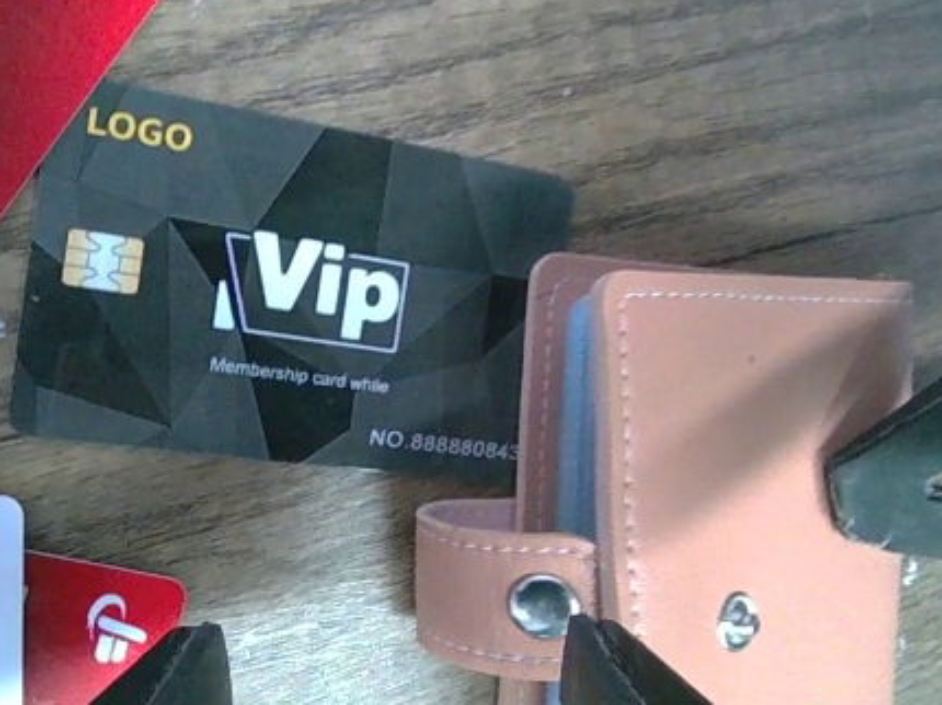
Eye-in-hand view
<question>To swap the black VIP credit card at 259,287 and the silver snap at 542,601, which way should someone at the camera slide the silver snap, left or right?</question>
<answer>left</answer>
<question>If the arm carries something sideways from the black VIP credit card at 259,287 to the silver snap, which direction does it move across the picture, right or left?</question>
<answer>right</answer>
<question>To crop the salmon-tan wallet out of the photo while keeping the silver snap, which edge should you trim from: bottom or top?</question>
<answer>top</answer>
